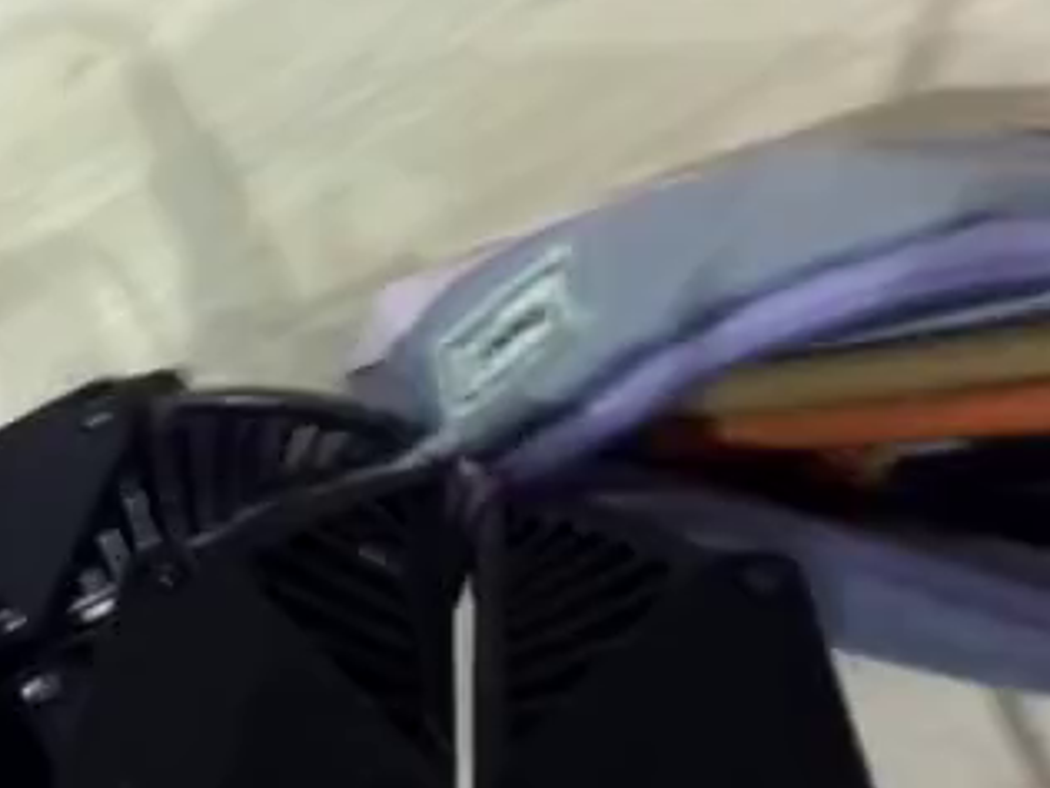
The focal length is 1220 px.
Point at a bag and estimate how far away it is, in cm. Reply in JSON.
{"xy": [795, 247], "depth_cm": 18.8}
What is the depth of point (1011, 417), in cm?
21.5
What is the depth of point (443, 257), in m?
0.32
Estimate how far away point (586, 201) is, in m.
0.30
